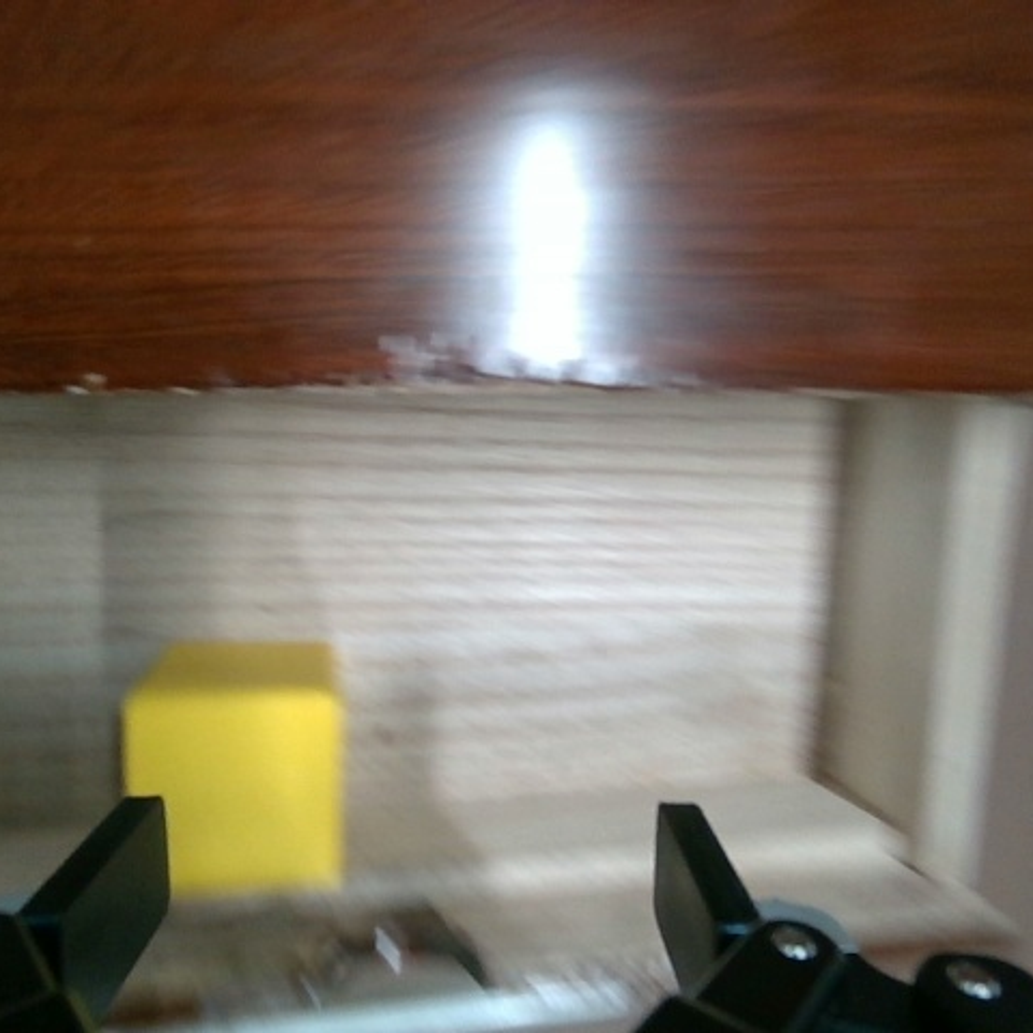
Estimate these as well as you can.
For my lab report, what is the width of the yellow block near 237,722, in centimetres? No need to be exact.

5cm

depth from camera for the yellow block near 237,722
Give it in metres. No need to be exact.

0.19m

